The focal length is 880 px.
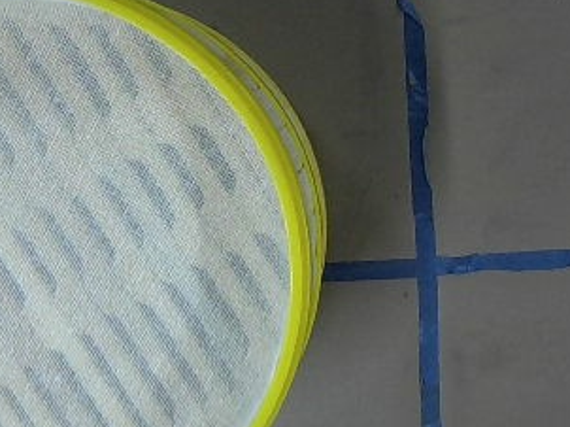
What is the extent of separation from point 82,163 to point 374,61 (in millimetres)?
150

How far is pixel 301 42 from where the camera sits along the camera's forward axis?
425 mm

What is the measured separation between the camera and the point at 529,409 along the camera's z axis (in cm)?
44.1

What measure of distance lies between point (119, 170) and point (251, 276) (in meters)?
0.07

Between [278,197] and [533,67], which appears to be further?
[533,67]

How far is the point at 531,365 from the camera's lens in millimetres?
438

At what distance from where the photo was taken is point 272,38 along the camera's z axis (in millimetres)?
427

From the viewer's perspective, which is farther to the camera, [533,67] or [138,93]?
[533,67]

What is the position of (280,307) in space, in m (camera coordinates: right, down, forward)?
(-0.002, 0.038, 0.354)

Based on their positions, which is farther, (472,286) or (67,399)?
(472,286)

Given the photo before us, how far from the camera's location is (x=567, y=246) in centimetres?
42.7

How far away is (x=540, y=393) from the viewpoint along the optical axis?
1.441 feet

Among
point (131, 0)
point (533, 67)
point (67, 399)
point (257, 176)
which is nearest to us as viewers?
point (131, 0)

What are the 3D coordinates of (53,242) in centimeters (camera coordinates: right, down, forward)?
(-9.3, 1.2, 36.2)

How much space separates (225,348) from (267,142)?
0.10 m

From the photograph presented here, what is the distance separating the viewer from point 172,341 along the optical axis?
36.3cm

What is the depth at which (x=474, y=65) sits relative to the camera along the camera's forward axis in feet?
1.38

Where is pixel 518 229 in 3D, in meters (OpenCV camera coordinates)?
(0.116, 0.008, 0.428)

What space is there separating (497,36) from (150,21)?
18.1 cm

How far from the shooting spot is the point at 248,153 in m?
0.34

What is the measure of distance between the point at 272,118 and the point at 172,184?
0.160 feet

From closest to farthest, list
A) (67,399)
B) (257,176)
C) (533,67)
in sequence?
(257,176)
(67,399)
(533,67)

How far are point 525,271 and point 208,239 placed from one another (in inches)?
6.70
